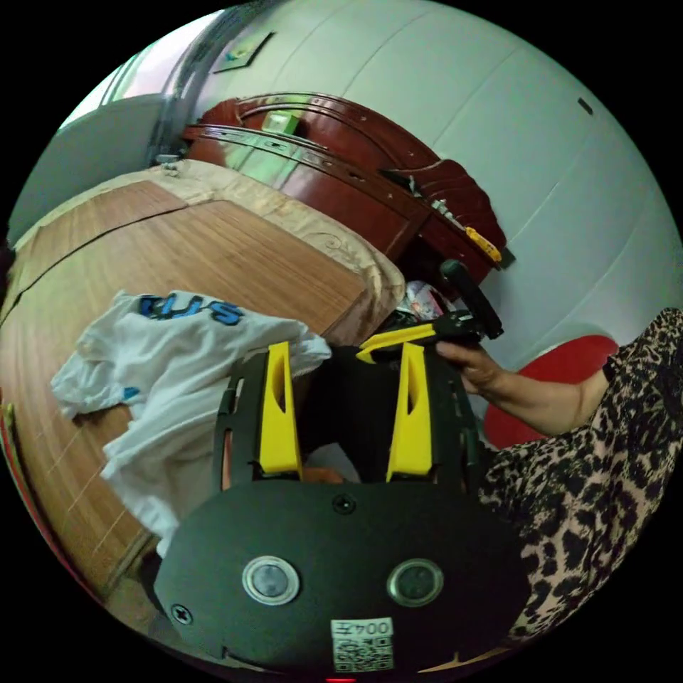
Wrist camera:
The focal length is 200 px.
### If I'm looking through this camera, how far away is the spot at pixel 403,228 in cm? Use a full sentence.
The camera sees the spot at pixel 403,228 at a depth of 117.3 cm.

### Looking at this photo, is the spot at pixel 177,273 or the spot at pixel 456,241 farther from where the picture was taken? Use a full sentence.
Of the spot at pixel 177,273 and the spot at pixel 456,241, the more distant from the viewpoint is the spot at pixel 456,241.

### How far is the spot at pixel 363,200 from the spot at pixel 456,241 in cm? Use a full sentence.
As the crow flies, the spot at pixel 363,200 to the spot at pixel 456,241 is 70.6 cm.

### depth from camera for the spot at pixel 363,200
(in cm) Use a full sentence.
Looking through the camera, the spot at pixel 363,200 is about 116.1 cm away.

